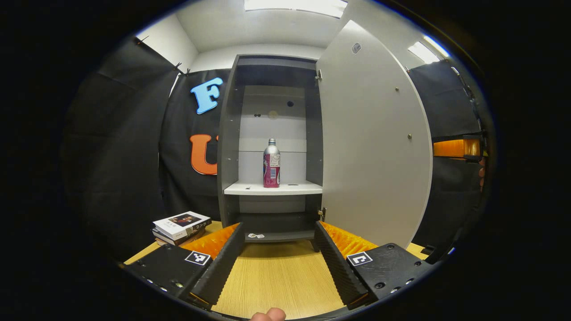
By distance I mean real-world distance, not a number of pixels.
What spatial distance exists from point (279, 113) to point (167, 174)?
88.0 centimetres

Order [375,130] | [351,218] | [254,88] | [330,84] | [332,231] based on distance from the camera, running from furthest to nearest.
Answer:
[254,88] > [330,84] > [351,218] > [375,130] > [332,231]

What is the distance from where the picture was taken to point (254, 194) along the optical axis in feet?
1.39

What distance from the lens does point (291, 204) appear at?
2.298ft

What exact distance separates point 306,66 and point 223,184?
24.65 inches

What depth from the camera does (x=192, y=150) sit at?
807 millimetres

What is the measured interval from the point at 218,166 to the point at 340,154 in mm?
366

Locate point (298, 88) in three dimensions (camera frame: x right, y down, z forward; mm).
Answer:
(87, -483, 731)

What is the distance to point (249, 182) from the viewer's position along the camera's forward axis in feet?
2.22

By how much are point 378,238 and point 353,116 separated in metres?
0.33

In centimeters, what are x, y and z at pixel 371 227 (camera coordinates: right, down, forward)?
(18.9, 16.3, 23.4)

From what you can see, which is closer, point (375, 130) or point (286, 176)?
point (375, 130)

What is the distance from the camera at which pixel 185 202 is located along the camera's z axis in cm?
77.6

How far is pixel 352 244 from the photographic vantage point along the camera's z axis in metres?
0.09

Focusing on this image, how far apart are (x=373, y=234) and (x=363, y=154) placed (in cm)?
20.6

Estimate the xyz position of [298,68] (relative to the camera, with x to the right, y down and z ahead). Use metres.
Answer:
(0.064, -0.453, 0.496)

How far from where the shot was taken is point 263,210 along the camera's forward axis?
678 millimetres

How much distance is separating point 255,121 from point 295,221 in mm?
580

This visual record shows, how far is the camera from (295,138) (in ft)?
2.42

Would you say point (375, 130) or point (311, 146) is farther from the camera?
point (311, 146)

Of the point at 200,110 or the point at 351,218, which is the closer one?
the point at 351,218

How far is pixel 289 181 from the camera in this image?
0.73 m

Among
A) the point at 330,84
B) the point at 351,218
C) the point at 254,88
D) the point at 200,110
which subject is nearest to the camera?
the point at 351,218
